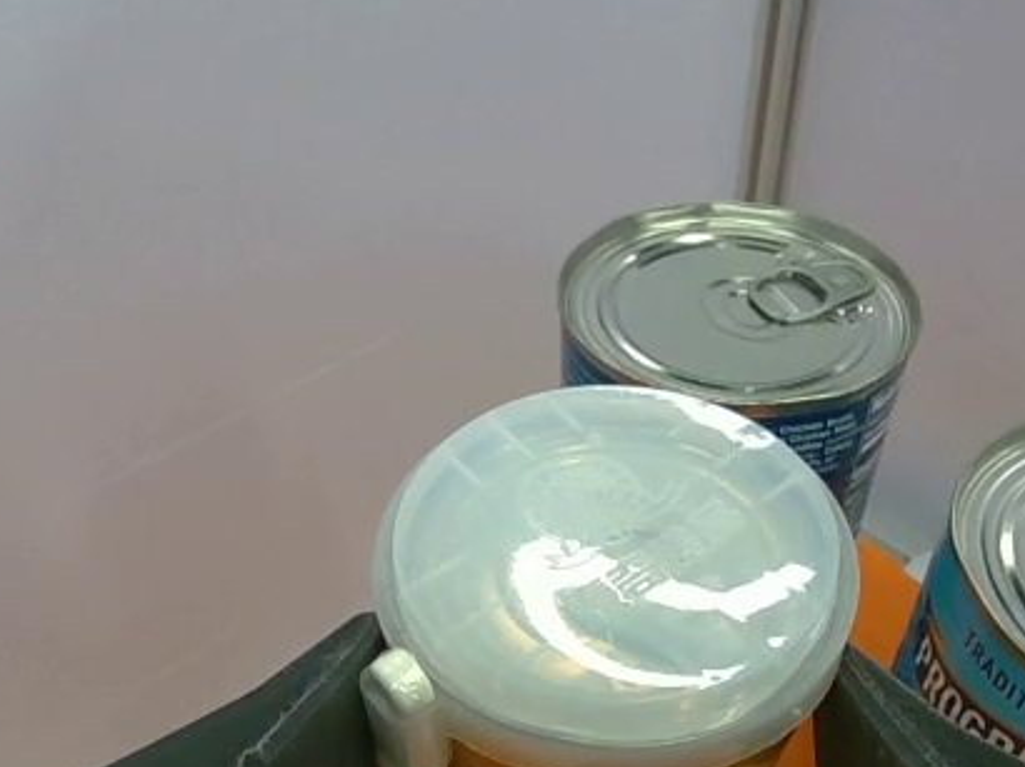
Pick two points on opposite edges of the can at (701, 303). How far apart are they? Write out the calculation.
True size ≈ 8.6 cm
Edges: (584, 244), (891, 401)
Size in the image = √((891 - 584)² + (401 - 244)²) = 345 px
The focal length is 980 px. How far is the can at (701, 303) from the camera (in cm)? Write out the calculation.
Distance = focal length × true size / size in the image = 980 × 8.6 / 345 = 24.4 cm
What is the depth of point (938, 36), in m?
0.618
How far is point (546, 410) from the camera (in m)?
0.147
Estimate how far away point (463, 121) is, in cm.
54.7
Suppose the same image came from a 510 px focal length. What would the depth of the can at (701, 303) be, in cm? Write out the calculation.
Distance = focal length × true size / size in the image = 510 × 8.6 / 345 = 12.7 cm
